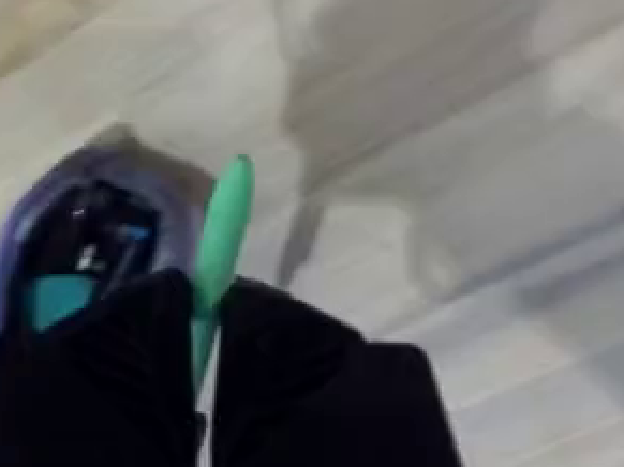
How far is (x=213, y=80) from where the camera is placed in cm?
40.8

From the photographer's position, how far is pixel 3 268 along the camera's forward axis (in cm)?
37.4

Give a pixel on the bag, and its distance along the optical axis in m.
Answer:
(63, 249), 0.383 m

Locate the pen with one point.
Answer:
(221, 260)

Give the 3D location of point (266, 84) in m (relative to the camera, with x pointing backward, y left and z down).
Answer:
(-0.406, 0.024, -0.077)

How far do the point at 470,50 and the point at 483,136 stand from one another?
43 mm

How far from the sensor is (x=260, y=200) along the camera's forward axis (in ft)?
1.387

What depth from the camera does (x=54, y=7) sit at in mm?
401

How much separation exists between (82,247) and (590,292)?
0.260m

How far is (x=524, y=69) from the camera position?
0.398 m

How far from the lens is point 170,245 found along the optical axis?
377mm

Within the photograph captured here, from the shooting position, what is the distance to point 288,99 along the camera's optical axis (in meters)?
0.408

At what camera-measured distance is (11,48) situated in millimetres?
409

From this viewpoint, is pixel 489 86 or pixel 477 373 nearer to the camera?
pixel 489 86

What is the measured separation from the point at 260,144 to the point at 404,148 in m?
0.073

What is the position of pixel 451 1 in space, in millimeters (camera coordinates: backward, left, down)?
(-391, -65, -112)

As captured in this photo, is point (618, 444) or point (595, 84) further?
point (618, 444)

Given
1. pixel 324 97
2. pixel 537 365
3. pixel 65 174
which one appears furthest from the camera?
pixel 537 365

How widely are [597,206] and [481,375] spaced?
0.107 metres
